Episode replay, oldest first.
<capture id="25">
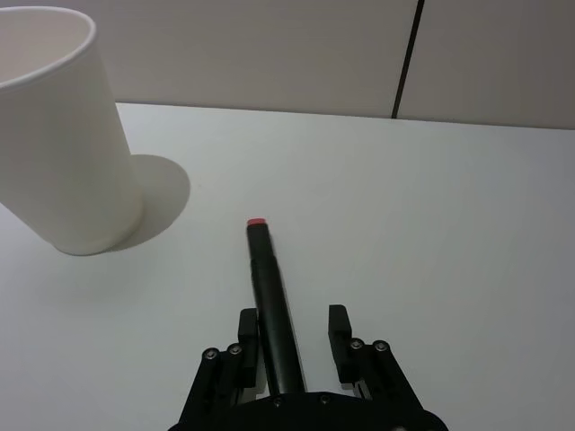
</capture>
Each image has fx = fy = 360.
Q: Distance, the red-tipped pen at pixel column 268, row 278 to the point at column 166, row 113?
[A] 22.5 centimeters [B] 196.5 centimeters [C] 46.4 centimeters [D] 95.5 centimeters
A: A
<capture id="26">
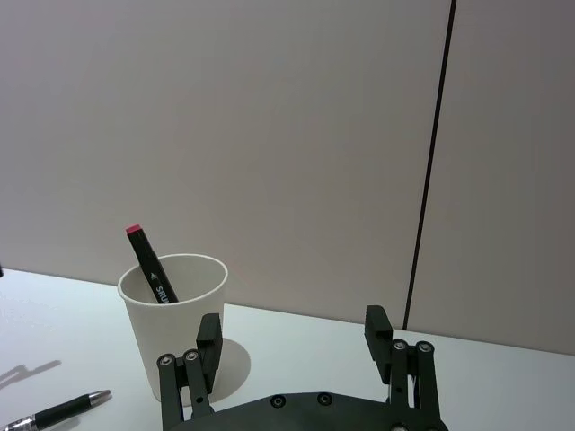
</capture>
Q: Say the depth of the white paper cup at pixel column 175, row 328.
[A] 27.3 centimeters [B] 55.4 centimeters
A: A
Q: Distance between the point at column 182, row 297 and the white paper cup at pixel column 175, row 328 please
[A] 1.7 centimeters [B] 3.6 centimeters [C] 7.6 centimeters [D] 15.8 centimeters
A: C
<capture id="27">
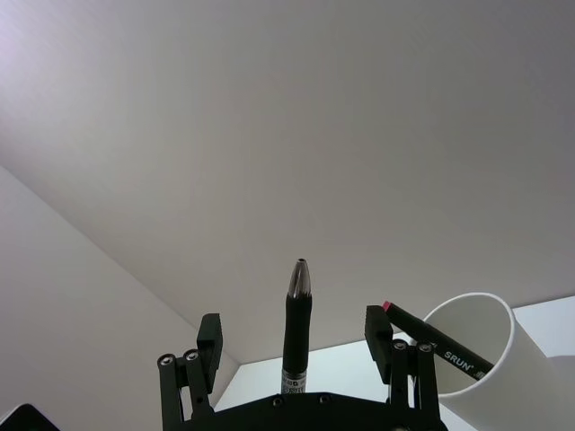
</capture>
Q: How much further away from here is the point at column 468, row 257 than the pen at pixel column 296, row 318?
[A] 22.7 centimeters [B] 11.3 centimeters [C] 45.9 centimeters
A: A
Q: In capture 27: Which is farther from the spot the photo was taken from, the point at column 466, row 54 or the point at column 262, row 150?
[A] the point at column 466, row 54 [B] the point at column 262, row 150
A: B
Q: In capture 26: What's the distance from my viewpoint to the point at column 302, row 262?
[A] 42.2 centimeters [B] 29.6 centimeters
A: A
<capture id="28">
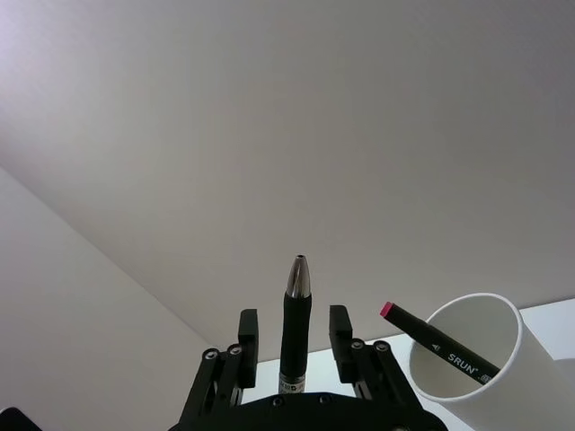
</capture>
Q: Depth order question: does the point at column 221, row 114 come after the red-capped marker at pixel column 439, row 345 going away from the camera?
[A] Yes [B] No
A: A
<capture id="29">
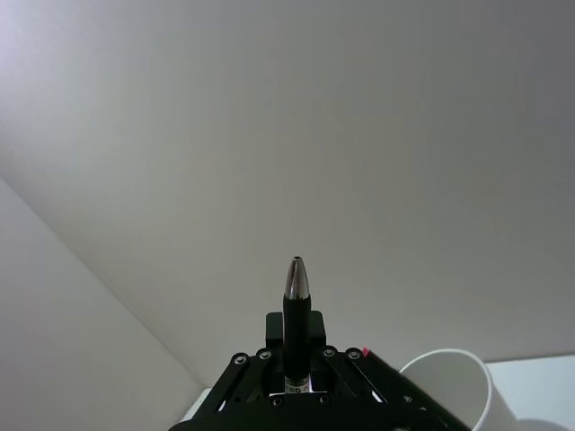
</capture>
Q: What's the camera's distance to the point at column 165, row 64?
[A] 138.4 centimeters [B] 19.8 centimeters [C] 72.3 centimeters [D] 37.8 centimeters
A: D
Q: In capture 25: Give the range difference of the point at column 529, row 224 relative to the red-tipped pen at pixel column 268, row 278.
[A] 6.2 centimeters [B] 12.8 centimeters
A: A
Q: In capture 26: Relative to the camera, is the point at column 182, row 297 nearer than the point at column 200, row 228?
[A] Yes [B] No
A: A
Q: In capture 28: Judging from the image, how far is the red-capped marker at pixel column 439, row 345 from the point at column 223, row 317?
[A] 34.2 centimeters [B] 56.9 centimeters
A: B
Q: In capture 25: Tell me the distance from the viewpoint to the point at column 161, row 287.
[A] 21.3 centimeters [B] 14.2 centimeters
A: A
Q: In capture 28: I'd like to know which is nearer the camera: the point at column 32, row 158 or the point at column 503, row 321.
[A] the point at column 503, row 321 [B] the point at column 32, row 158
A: A
